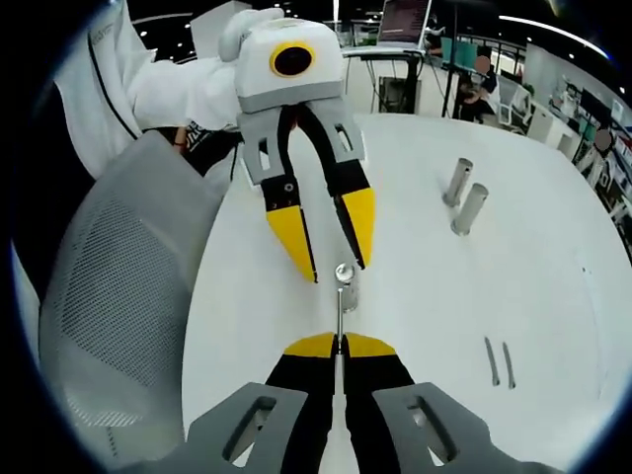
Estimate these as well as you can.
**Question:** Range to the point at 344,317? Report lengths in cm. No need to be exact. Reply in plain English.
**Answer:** The distance from the camera to the point at 344,317 is 17 centimeters.

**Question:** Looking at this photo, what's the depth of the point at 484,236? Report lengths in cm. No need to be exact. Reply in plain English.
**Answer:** The point at 484,236 has a depth from the camera of 21 centimeters.

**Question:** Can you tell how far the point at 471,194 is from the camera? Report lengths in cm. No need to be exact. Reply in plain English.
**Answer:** The distance from the camera to the point at 471,194 is 17 centimeters.

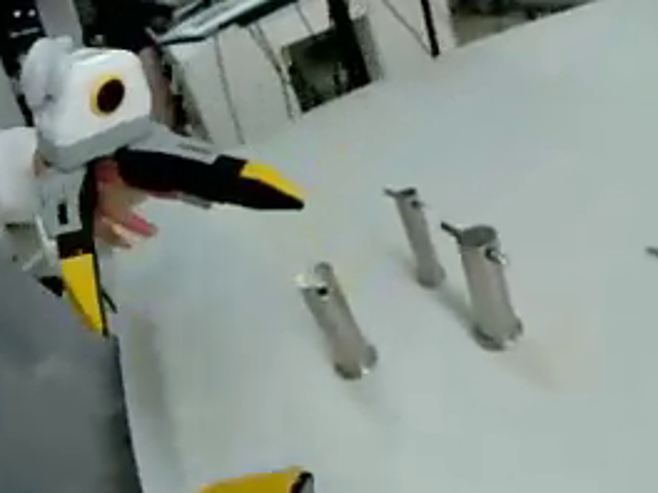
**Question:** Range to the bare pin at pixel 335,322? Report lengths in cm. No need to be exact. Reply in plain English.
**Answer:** The distance from the camera to the bare pin at pixel 335,322 is 26 centimeters.

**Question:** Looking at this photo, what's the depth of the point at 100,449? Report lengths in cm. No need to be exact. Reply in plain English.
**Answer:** The point at 100,449 has a depth from the camera of 32 centimeters.

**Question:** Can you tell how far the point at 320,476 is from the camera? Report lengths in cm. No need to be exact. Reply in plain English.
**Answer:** The distance from the camera to the point at 320,476 is 24 centimeters.

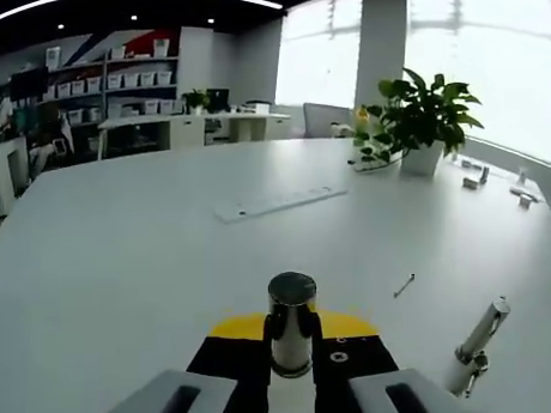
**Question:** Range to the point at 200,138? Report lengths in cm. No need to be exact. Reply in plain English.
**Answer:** The distance from the camera to the point at 200,138 is 271 centimeters.

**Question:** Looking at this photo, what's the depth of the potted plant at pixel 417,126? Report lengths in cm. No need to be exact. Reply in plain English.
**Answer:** The potted plant at pixel 417,126 has a depth from the camera of 68 centimeters.

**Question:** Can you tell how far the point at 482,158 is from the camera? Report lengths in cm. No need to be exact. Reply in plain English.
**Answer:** The distance from the camera to the point at 482,158 is 168 centimeters.

